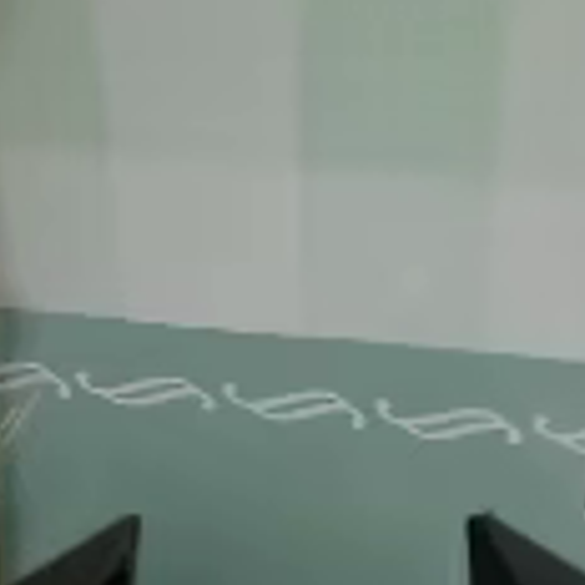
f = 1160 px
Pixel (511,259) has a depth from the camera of 24.5 centimetres.
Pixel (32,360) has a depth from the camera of 28.0 centimetres.
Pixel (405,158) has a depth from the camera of 23.8 centimetres.
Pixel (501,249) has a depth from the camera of 24.4 centimetres.
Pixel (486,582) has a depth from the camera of 18.1 centimetres.
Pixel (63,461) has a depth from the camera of 29.4 centimetres.
